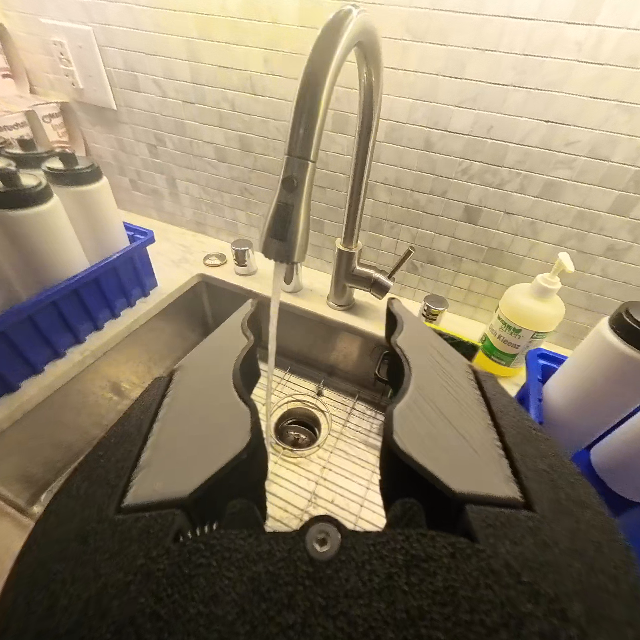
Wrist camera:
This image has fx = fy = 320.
Q1. depth from camera for the point at (x=458, y=189)
1. 47.7 cm
2. 22.9 cm
A1. 1.

Q2. Let me know the depth of the point at (x=27, y=438).
1. 81.1 cm
2. 43.1 cm
A2. 2.

Q3. what is distance between the point at (x=458, y=189) and the point at (x=119, y=577)
1. 26.8 cm
2. 13.4 cm
3. 53.9 cm
A3. 3.

Q4. What's the depth to the point at (x=90, y=289)?
1. 24.6 cm
2. 47.4 cm
3. 12.8 cm
A4. 2.

Q5. Is the point at (x=206, y=387) or is the point at (x=119, y=577) the farther one from the camera?
1. the point at (x=119, y=577)
2. the point at (x=206, y=387)
A5. 2.

Q6. how far away is the point at (x=535, y=312) from the camera in this shot
1. 58.7 cm
2. 41.7 cm
3. 82.4 cm
A6. 2.

Q7. Work out how far the point at (x=243, y=42) is from the camera's viewpoint.
1. 48.5 cm
2. 105.9 cm
A7. 1.

